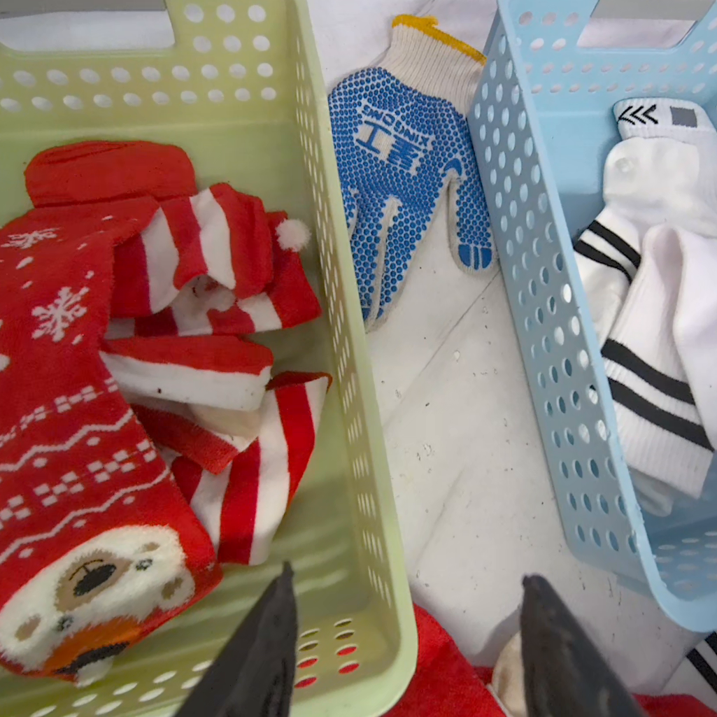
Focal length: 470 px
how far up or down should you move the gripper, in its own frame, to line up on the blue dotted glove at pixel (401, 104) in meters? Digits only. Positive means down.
-0.075
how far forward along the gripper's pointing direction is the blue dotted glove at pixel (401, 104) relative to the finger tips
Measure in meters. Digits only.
0.277
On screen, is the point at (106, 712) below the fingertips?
yes
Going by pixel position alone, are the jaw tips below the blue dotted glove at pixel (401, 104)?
yes
